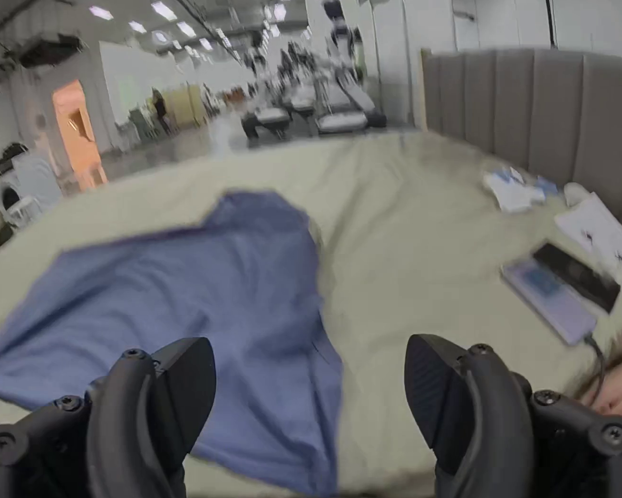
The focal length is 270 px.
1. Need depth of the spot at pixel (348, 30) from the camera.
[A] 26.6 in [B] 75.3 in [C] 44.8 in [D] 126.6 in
[B]
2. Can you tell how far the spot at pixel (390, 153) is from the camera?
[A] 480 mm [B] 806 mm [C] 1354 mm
[B]
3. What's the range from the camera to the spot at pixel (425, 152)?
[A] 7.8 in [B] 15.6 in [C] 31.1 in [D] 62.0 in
[C]
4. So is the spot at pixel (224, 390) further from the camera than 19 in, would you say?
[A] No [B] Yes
[A]
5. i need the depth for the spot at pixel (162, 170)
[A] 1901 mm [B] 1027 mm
[B]
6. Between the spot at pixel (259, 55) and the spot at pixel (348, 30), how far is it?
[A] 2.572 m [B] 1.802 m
[B]
